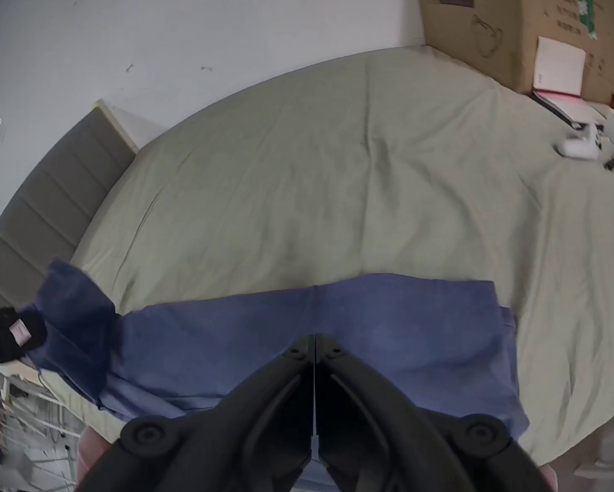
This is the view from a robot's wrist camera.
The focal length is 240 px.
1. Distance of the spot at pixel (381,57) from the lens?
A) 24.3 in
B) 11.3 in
A)
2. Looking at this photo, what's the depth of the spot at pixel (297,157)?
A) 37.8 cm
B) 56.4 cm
A)
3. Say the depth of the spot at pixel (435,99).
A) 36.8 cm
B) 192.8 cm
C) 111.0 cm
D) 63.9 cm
A)
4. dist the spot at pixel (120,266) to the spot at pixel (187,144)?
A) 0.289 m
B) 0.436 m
B)
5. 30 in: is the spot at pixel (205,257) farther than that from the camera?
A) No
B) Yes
A)
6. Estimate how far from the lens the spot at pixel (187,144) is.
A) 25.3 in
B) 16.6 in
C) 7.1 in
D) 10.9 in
A)
